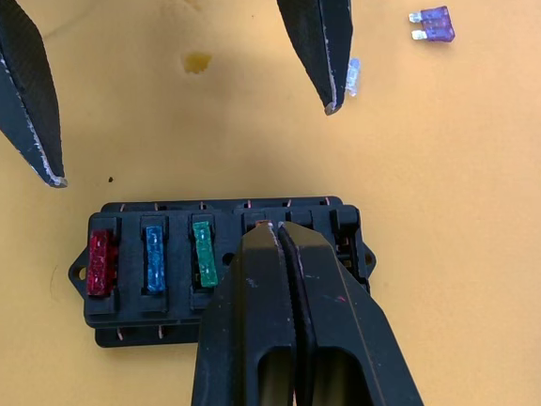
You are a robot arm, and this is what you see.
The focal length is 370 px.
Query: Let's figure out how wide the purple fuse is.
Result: about 19 millimetres
